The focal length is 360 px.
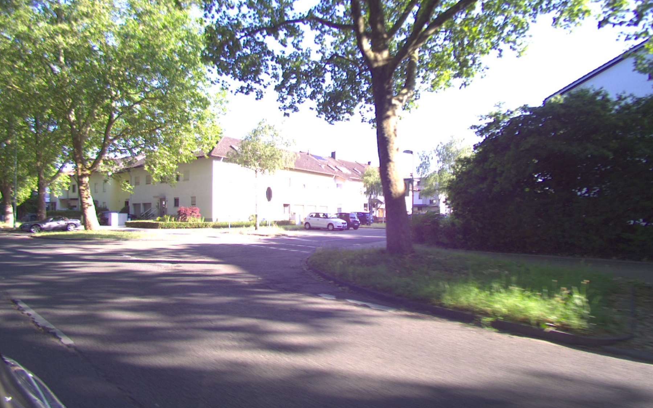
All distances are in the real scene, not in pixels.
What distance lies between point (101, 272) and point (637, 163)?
16772 mm

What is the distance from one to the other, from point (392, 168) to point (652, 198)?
25.4 ft

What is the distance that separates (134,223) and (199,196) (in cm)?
635

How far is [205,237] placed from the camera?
2220 centimetres

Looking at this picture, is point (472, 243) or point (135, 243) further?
point (135, 243)

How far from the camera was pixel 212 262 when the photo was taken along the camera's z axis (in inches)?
420

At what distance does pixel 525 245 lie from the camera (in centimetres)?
1277

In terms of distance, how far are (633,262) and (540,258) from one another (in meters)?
2.30

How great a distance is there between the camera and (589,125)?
11058mm

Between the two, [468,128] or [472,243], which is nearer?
[468,128]

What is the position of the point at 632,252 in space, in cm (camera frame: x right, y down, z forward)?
(960, 148, 1138)

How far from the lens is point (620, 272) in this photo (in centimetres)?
893

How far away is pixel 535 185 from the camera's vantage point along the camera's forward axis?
12821 mm

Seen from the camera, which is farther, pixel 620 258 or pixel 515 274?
pixel 620 258

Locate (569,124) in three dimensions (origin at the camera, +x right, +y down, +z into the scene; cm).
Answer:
(730, -233, 1092)

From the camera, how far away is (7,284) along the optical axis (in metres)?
7.84

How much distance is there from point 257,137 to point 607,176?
1757 centimetres

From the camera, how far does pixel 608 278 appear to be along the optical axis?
699 centimetres

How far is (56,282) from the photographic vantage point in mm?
8034

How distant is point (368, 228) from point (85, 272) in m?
28.0

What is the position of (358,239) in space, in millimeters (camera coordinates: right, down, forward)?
(2045, 2162, 22878)

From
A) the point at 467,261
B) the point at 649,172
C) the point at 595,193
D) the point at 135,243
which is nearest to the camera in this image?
the point at 467,261

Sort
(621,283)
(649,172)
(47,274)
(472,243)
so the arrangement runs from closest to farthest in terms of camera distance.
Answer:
(621,283) → (47,274) → (649,172) → (472,243)
